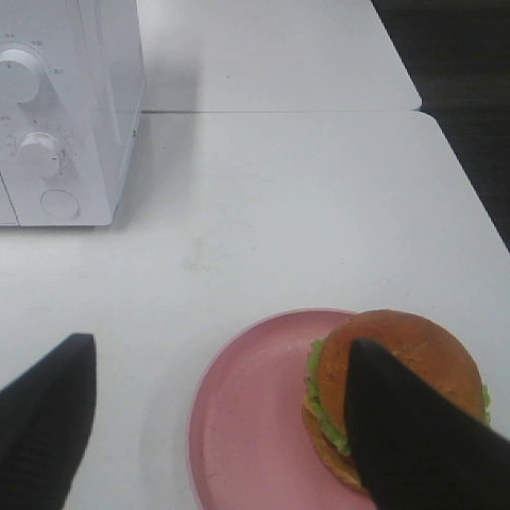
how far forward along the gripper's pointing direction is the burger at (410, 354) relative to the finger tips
Around 17.2cm.
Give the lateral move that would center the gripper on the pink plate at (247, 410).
Right: 2.0cm.
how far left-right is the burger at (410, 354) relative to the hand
Right: 11.5cm.
